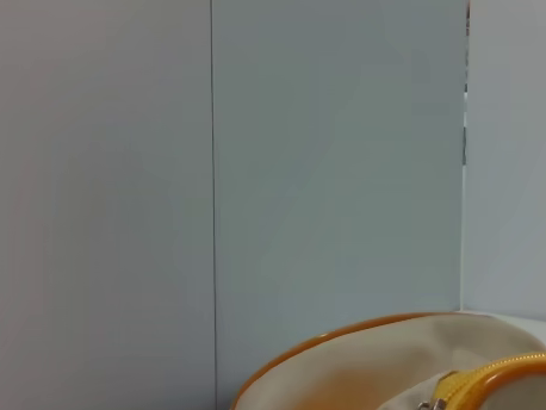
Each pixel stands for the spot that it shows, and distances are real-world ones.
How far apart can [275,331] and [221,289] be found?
8.2cm

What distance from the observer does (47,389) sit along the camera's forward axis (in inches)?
17.71

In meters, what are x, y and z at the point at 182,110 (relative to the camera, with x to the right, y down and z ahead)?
(-0.065, -0.068, 0.521)

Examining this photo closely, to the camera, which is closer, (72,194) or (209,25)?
(72,194)

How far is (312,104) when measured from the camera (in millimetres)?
638

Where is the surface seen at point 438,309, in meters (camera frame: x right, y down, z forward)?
(0.188, 0.119, 0.839)

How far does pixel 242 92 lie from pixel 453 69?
1.144ft

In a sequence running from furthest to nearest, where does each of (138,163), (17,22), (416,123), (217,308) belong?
(416,123) → (217,308) → (138,163) → (17,22)

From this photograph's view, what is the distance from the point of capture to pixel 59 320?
45.4cm

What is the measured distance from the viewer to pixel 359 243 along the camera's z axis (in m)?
0.709

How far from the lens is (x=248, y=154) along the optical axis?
57.9 centimetres

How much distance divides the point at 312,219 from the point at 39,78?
0.293m

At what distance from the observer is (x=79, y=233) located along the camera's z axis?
0.461 meters

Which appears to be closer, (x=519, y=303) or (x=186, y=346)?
(x=186, y=346)

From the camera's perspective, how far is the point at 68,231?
1.490 ft

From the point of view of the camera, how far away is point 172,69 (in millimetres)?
511

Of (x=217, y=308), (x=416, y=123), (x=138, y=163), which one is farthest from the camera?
(x=416, y=123)

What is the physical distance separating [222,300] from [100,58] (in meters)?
0.210

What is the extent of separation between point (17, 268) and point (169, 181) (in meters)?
0.129

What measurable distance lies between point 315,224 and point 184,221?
161 mm

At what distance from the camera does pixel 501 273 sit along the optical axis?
2.789 ft

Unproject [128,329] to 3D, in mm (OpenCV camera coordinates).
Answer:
(-99, 86, 497)

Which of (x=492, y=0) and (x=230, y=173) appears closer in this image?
(x=230, y=173)
